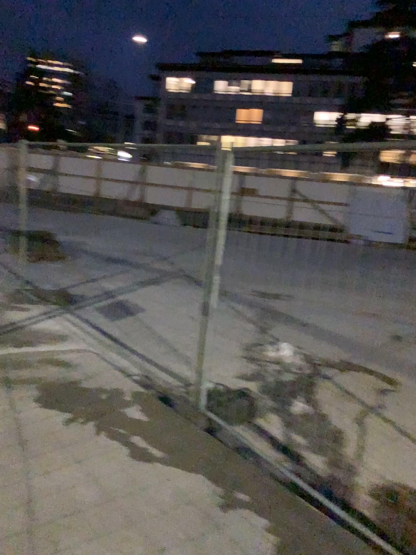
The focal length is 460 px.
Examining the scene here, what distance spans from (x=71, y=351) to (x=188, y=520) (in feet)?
8.35

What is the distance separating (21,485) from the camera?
2268 millimetres

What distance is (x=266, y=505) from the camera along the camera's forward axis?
7.54ft

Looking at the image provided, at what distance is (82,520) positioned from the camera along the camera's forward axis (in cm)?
205

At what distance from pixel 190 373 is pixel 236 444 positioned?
1191 millimetres

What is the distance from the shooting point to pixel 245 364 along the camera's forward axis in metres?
4.39

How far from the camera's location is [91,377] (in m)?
3.75

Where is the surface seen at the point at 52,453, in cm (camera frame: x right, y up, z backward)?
(-87, -102, -259)

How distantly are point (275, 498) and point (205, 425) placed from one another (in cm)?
81

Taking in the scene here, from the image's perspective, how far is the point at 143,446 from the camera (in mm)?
2730

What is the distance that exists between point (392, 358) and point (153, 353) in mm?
2477

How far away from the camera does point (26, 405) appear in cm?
318

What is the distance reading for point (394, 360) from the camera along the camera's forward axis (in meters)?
4.76

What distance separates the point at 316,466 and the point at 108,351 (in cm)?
226

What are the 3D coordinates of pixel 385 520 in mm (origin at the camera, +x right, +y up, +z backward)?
(968, -1349, -2496)

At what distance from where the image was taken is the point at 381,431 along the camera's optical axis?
346cm

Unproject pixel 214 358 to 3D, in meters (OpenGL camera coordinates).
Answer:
(0.07, -0.84, -4.48)
